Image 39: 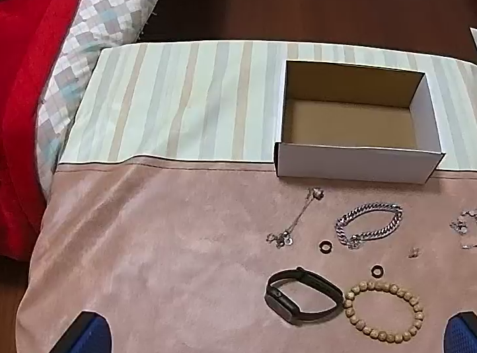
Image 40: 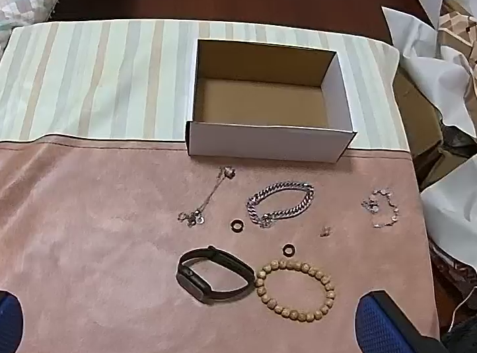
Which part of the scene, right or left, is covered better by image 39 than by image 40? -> left
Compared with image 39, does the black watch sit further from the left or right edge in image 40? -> right
